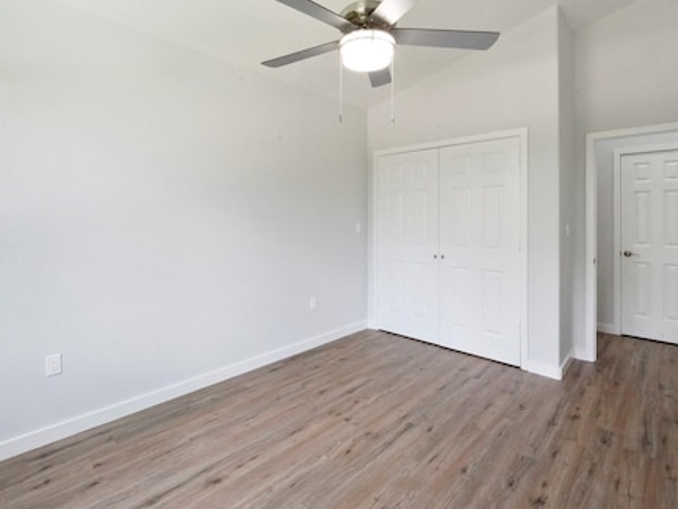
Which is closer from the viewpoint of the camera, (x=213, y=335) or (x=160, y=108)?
(x=160, y=108)

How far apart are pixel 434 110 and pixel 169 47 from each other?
2425mm

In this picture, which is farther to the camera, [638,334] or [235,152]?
[638,334]

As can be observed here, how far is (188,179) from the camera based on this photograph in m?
2.66

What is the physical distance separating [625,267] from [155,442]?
465 cm

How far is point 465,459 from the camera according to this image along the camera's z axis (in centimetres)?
210

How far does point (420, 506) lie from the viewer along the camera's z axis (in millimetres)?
1787

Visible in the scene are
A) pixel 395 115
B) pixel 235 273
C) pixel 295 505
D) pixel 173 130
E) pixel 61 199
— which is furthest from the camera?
pixel 395 115

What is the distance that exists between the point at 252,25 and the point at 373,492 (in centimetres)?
286

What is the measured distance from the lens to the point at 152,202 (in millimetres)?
2491

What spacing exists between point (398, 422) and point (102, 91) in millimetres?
2832

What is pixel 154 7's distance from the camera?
213 centimetres

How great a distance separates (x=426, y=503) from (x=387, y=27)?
2122 mm

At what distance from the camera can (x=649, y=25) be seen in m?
2.95

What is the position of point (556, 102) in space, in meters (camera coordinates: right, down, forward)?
(1.71, -1.21, 2.82)

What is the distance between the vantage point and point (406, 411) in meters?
2.60

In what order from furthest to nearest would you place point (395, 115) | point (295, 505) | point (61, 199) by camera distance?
point (395, 115) → point (61, 199) → point (295, 505)

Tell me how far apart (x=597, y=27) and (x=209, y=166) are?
3.61 meters

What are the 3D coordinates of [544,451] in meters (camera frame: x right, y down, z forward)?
(1.13, 1.08, 2.16)

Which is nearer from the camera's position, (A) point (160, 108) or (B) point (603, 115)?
(A) point (160, 108)

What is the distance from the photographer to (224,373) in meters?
3.02

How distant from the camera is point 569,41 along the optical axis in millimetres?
3115

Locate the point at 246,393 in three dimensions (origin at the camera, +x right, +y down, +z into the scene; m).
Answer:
(-0.70, 1.02, 2.82)
